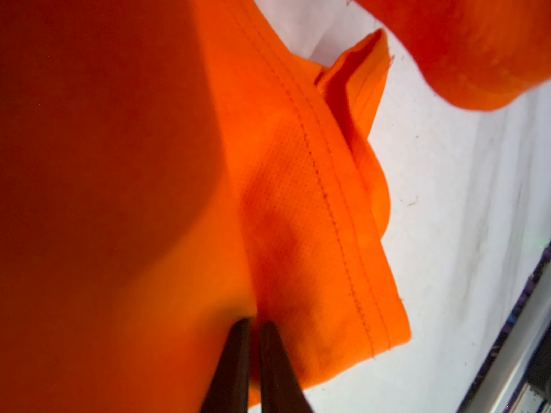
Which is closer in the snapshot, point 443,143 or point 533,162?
point 443,143

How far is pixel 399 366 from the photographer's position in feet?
0.45

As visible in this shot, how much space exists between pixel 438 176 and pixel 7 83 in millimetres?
192

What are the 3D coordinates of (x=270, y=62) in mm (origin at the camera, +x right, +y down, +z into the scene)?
(-2, -52, 89)

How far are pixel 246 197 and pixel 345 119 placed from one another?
0.180 feet

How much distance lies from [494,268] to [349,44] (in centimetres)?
15.2

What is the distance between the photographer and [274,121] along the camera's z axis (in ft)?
0.29

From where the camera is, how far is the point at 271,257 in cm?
9.2

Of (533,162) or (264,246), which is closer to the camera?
(264,246)

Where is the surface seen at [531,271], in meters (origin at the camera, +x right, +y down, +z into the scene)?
(0.165, 0.039, 0.164)

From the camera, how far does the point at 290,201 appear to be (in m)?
0.09

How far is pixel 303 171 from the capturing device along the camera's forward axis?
0.09m

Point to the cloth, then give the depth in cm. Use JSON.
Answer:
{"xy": [290, 178], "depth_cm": 8.9}

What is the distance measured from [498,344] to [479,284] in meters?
0.04

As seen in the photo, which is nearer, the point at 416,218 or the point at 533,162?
the point at 416,218

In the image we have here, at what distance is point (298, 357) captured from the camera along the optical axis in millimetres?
91

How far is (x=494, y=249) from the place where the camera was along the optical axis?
0.15 meters

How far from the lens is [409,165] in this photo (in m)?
0.13
